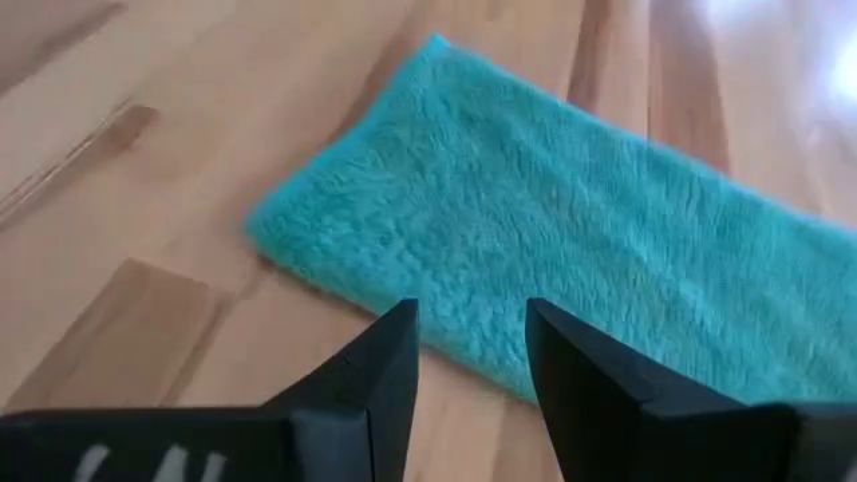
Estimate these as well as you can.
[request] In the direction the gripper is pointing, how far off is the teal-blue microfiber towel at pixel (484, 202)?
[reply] 7.4 cm.
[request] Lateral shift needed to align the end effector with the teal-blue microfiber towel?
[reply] 0.9 cm to the right.
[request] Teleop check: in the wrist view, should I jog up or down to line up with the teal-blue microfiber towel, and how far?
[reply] 0.9 cm up.
